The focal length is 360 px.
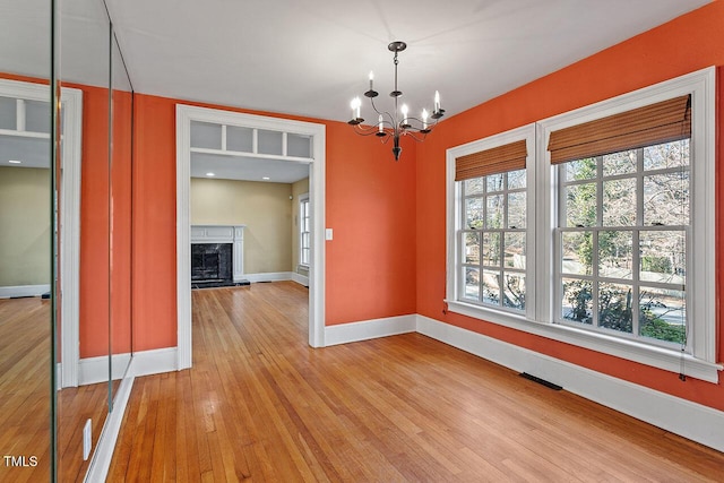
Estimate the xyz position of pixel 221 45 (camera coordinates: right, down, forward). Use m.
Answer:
(-1.01, -1.40, 2.58)

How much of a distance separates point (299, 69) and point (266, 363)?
277 cm

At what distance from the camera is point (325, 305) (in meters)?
4.19

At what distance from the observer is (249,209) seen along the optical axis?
920 centimetres

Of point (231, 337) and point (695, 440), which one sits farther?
point (231, 337)

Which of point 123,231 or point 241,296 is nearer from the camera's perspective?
point 123,231

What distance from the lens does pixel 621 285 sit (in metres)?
2.73

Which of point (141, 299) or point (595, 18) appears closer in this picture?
point (595, 18)

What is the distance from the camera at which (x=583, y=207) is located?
9.72 feet

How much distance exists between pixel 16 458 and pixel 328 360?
2885 mm

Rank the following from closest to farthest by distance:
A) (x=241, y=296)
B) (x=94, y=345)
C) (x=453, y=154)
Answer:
(x=94, y=345), (x=453, y=154), (x=241, y=296)

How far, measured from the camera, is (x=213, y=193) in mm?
8852

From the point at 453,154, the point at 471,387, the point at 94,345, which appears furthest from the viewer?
the point at 453,154

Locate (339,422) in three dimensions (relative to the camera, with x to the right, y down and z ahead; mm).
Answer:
(-155, 1271, 2523)

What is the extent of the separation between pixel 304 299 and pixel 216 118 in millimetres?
4098

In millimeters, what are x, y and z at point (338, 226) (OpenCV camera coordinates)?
(-278, -176, 4309)

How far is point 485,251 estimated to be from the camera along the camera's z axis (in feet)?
12.8

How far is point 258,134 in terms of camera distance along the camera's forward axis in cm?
427

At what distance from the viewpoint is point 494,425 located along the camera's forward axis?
8.06 ft

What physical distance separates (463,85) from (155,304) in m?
3.54

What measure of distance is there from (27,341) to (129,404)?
6.56 ft

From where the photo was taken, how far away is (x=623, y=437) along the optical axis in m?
2.29

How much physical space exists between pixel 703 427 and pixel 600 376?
612mm
